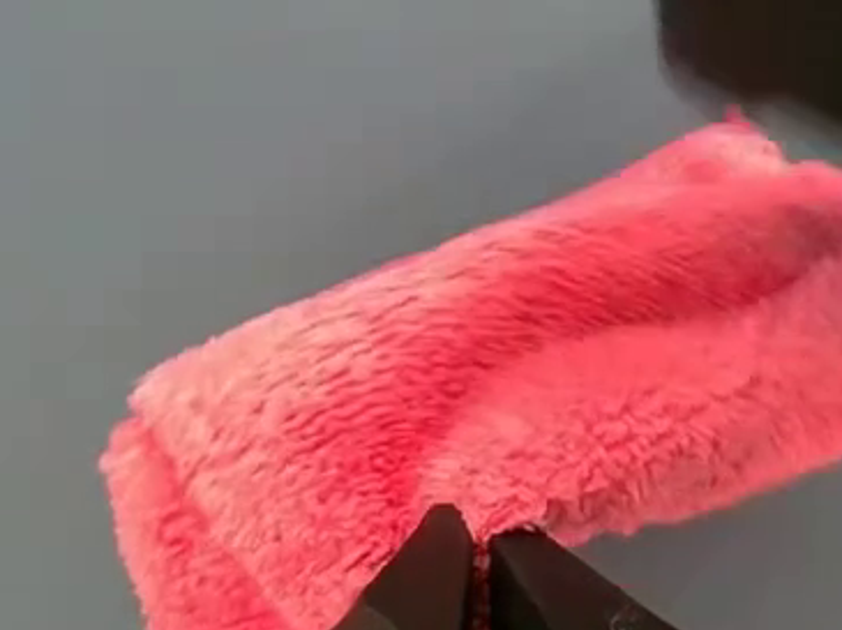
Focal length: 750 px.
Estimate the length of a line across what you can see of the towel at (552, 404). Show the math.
Actual size ≈ 5.1 cm
Edge pixels: (482, 229), (603, 531)
Apparent size = √((603 − 482)² + (531 − 229)²) = 325 px
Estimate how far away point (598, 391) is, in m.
0.11
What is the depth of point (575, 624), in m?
0.07
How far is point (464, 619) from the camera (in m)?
0.07
